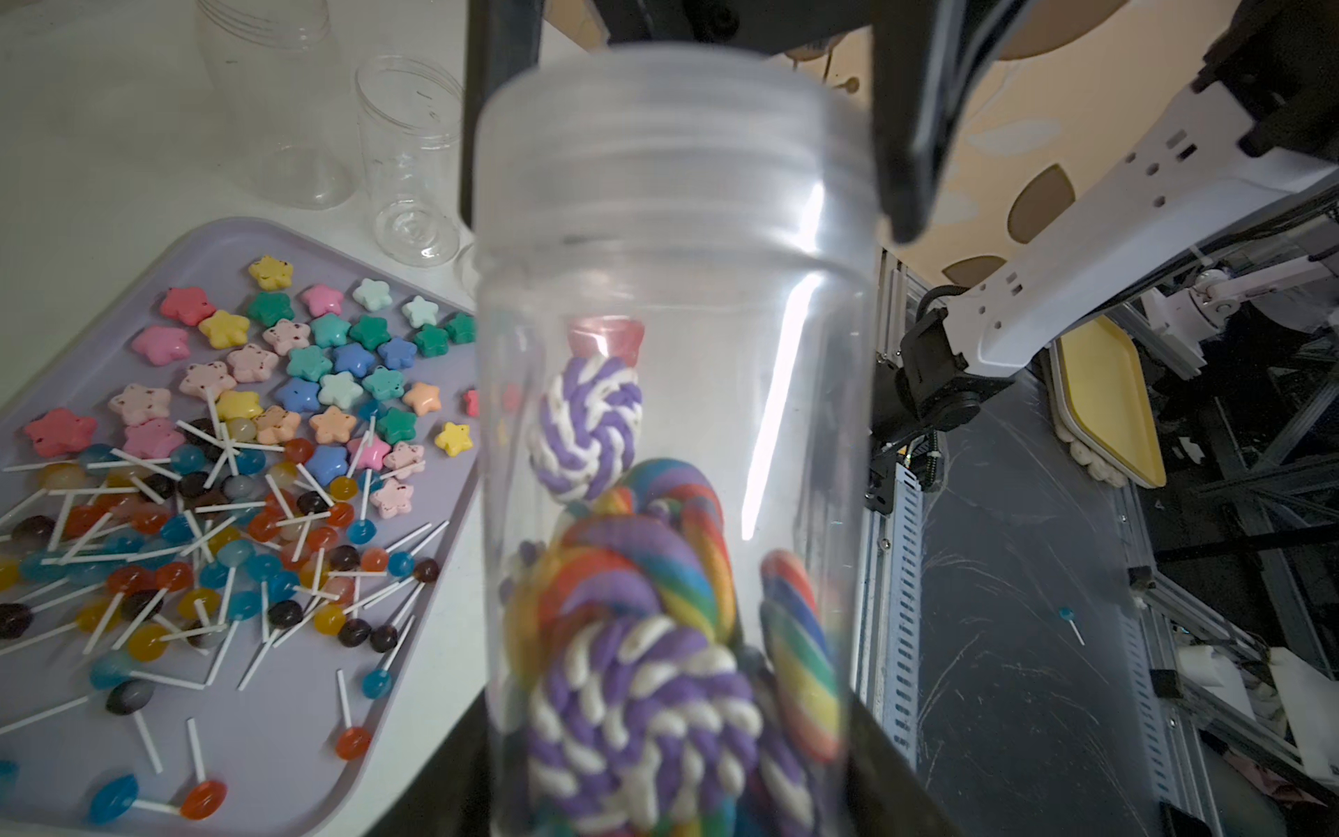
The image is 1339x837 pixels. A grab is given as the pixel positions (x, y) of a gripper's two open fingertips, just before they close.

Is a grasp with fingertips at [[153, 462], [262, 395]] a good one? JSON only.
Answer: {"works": true}

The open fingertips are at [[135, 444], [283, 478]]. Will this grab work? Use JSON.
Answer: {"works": false, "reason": "blocked"}

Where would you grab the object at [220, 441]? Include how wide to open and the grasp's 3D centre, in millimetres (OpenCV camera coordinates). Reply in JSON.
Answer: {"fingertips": [[152, 426], [279, 463]], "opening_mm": 61, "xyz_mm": [-253, 15, 262]}

